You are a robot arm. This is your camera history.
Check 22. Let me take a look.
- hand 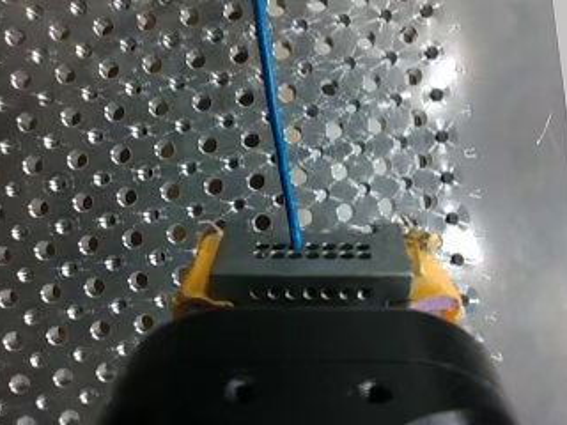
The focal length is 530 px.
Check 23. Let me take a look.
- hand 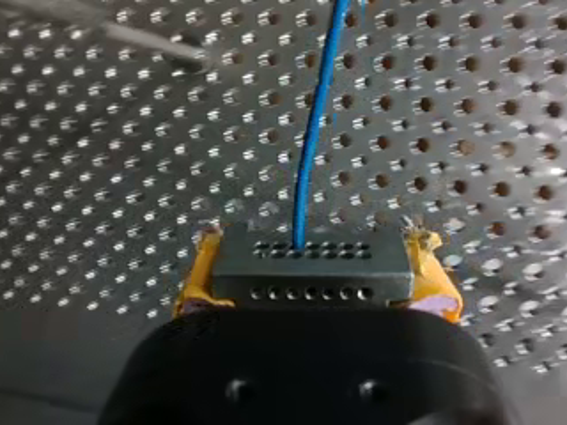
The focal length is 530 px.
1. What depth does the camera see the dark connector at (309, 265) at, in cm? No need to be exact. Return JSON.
{"value_cm": 11}
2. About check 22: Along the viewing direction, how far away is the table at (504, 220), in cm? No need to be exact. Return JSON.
{"value_cm": 26}
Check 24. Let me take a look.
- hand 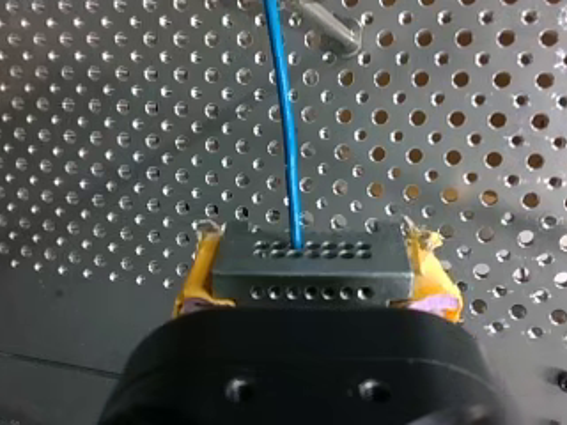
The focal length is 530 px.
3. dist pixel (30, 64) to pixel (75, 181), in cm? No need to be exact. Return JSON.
{"value_cm": 8}
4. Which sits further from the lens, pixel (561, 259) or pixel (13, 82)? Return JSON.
{"value": "pixel (13, 82)"}
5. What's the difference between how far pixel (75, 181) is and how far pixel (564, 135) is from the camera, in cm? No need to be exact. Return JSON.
{"value_cm": 11}
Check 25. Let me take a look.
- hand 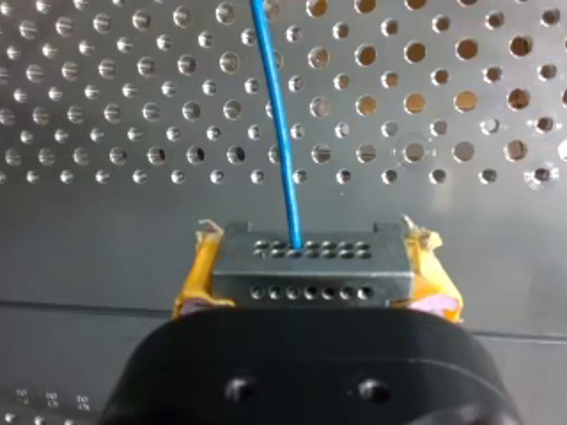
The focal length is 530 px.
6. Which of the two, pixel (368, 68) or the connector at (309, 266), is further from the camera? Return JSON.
{"value": "pixel (368, 68)"}
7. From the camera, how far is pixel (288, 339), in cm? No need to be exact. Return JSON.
{"value_cm": 8}
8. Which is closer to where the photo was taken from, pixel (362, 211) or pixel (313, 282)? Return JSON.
{"value": "pixel (313, 282)"}
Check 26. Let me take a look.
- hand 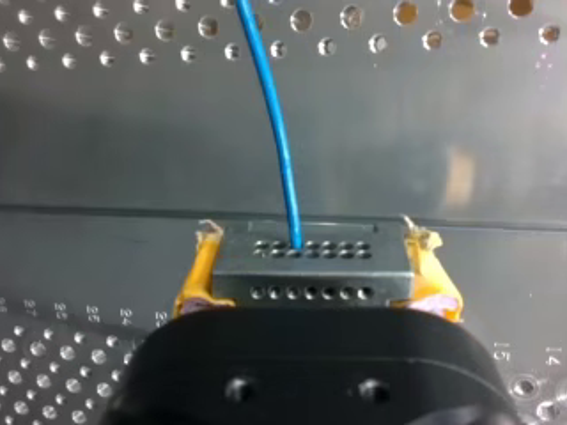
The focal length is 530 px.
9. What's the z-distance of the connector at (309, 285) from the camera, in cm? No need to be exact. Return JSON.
{"value_cm": 11}
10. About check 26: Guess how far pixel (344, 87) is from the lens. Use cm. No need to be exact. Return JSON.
{"value_cm": 23}
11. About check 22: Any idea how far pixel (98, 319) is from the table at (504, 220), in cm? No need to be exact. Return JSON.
{"value_cm": 21}
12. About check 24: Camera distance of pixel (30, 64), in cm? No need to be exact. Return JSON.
{"value_cm": 38}
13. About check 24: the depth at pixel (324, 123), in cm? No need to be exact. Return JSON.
{"value_cm": 32}
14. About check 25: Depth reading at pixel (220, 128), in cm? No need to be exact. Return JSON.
{"value_cm": 27}
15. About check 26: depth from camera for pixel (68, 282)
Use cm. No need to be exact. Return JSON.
{"value_cm": 30}
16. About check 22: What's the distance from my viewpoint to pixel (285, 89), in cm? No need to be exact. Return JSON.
{"value_cm": 27}
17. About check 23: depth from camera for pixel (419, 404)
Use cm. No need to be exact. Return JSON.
{"value_cm": 7}
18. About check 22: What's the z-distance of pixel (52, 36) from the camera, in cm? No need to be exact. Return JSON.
{"value_cm": 27}
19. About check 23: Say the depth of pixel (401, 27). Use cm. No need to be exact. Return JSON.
{"value_cm": 27}
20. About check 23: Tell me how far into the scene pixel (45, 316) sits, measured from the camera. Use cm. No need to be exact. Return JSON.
{"value_cm": 37}
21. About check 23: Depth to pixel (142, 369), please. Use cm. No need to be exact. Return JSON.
{"value_cm": 8}
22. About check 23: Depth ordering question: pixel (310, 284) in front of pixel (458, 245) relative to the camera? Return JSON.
{"value": true}
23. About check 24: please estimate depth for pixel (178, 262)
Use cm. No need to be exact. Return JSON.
{"value_cm": 37}
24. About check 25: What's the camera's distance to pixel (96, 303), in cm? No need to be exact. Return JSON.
{"value_cm": 31}
